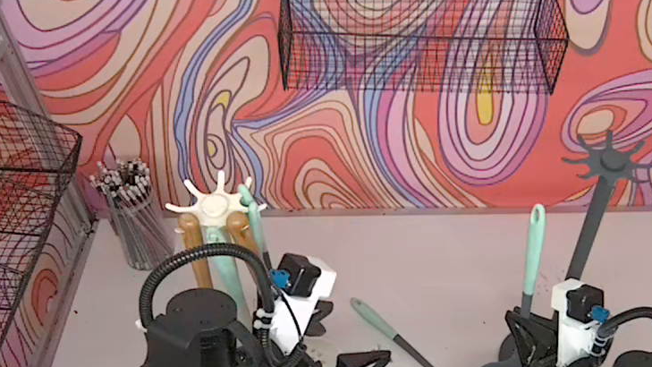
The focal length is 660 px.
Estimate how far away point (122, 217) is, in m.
1.045
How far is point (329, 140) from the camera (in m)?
1.145
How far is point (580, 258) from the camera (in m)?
0.833
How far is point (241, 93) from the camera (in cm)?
107.7
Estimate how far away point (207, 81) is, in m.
1.059
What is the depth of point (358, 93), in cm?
108.3
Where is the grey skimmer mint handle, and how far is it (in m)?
(254, 211), 0.675 m
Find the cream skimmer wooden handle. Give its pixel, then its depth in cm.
(238, 226), 65.0 cm
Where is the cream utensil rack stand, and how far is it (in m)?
(216, 206), 0.677 m
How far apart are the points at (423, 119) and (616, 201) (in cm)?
42.5
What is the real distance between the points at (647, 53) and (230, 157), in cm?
71.1
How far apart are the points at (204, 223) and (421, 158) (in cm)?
60.8
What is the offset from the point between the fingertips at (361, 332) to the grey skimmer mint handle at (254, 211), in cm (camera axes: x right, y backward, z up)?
-11.0, 1.4, 12.5
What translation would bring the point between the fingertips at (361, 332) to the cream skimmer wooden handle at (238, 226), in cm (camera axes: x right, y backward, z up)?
-12.2, 3.8, 10.9
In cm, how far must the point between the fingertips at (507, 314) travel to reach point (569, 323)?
11.9
